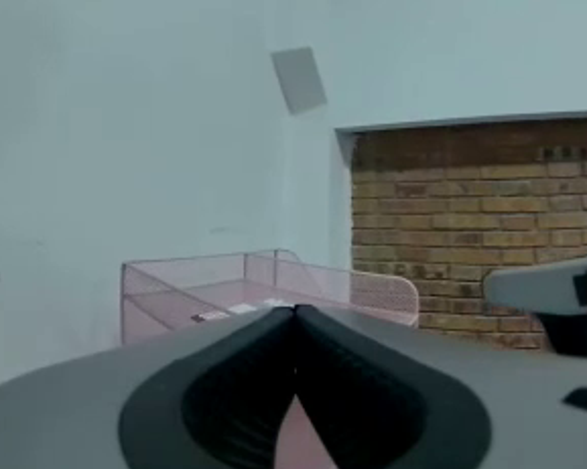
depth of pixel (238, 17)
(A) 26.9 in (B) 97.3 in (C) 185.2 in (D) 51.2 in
(A) 26.9 in
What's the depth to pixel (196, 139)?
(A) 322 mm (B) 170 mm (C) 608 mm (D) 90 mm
(C) 608 mm
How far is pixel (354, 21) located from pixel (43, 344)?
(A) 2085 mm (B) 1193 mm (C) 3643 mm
(B) 1193 mm
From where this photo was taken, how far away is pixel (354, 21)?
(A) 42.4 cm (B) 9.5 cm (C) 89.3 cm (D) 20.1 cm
(C) 89.3 cm
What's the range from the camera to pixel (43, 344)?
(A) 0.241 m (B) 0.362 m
(B) 0.362 m
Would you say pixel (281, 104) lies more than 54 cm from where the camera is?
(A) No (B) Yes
(B) Yes
